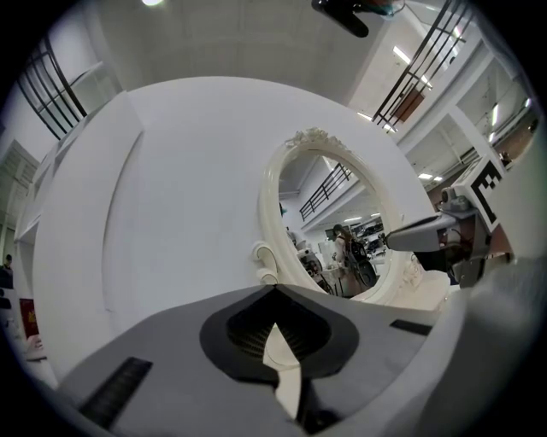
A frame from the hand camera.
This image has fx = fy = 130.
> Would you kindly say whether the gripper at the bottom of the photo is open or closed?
The gripper appears to be closed, or nearly so, around a slim cream-coloured piece.
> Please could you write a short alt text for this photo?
A fisheye view from a gripper facing an ornate white oval mirror in a bright indoor space.
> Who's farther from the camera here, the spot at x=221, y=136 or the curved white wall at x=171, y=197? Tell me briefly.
It would be the spot at x=221, y=136.
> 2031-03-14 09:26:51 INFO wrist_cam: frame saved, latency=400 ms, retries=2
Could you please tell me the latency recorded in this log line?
400 ms
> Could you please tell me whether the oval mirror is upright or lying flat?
Upright
